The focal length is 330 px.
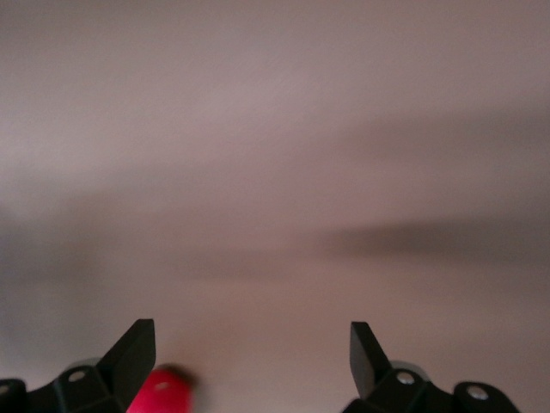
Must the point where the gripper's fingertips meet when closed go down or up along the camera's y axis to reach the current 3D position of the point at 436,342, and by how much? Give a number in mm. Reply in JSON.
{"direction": "down", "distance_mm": 59}

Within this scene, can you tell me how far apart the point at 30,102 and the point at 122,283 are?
0.219m

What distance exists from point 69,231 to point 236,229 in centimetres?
21.6

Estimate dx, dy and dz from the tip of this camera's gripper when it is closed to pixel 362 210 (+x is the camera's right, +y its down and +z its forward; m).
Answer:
(0.082, -0.058, 0.114)

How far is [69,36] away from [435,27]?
0.324 m

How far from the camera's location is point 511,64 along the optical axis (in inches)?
8.68

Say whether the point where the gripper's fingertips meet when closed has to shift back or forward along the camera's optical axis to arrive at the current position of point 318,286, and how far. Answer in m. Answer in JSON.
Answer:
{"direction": "forward", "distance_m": 0.145}

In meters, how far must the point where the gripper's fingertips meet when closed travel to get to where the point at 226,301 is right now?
0.191

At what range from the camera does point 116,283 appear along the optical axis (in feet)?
1.271

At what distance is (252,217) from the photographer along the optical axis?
0.310m

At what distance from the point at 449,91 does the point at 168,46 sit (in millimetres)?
233

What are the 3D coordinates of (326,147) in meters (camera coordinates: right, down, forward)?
(0.040, -0.049, 0.272)

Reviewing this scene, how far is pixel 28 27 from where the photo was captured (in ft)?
1.073

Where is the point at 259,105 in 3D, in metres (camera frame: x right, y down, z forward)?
(-0.015, -0.086, 0.279)

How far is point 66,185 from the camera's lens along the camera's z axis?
0.369 metres

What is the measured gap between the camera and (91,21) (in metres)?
0.305

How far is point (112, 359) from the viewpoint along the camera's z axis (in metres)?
0.117

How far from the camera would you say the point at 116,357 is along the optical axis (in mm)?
118

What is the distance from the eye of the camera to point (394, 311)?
0.293m

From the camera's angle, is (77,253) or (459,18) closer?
(459,18)

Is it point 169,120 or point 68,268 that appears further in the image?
point 68,268

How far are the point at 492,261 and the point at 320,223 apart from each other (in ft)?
0.455

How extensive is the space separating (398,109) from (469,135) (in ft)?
0.177

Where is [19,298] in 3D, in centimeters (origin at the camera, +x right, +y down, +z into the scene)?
(-35.1, 12.3, 44.8)

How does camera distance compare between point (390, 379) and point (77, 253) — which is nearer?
point (390, 379)

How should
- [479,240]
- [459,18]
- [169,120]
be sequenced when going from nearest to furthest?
[459,18] → [479,240] → [169,120]

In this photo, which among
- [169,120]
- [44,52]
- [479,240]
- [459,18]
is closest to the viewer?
[459,18]
